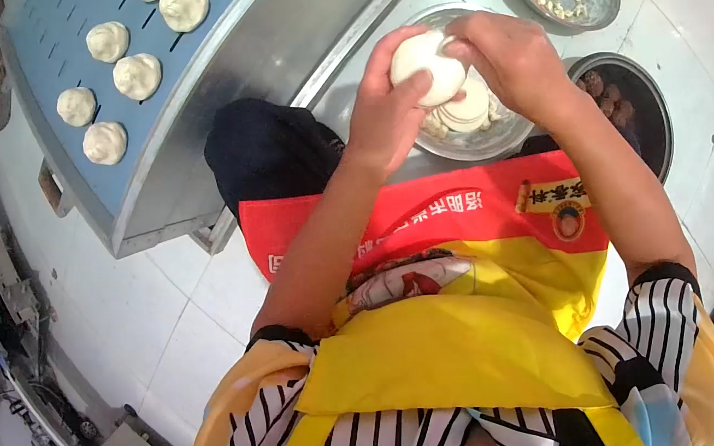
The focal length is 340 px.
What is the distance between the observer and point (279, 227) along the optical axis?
0.407 m

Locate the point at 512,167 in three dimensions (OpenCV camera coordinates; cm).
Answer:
(24.2, -8.4, 47.6)

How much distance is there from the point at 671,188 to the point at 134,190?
1.462 metres

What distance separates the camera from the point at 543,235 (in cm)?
43.5

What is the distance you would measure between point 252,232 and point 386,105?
26.1cm

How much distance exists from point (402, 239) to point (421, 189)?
0.106m

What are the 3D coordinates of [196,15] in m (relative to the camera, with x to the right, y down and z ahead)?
(-0.228, -0.268, 0.349)

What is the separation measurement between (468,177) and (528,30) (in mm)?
324

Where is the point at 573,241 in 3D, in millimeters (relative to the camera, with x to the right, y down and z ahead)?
(306, 35, 404)

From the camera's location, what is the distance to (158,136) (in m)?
0.366

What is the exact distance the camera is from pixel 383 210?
52.9 cm

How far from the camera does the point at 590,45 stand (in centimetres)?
71.0

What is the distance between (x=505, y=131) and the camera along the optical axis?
75.3 cm

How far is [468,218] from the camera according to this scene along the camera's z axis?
1.622ft

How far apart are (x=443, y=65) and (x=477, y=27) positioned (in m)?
0.052

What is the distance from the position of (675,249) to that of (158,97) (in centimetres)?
67.6

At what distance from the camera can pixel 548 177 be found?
1.501 ft

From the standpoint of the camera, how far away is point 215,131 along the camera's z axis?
417mm
